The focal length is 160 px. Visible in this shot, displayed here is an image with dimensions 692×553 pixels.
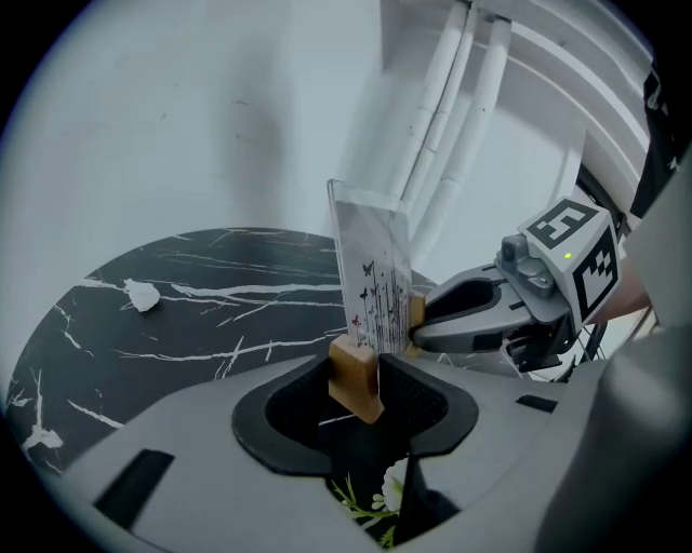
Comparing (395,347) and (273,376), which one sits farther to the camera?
(395,347)

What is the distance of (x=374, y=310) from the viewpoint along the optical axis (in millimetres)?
113

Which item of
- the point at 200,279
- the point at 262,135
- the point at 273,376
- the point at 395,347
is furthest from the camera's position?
the point at 262,135

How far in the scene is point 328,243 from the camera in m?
0.415

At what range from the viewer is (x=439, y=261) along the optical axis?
2.375 ft

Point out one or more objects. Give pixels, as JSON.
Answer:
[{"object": "sheet", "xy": [374, 270]}]

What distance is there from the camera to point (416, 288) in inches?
13.69

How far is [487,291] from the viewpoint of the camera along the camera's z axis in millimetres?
136

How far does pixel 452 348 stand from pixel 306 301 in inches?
6.92

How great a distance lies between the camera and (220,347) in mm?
125

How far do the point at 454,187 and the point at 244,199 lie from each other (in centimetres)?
64.4

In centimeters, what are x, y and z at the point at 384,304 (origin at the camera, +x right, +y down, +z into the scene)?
(2.4, 1.9, 10.7)

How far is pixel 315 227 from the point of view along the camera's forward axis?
69.9 centimetres

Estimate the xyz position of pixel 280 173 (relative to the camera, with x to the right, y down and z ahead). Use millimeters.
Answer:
(-195, -299, 406)

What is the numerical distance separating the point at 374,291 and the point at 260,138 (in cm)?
45.1

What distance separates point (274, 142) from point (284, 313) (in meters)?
0.434

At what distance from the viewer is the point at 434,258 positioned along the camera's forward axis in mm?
704

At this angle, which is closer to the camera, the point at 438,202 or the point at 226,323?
the point at 226,323
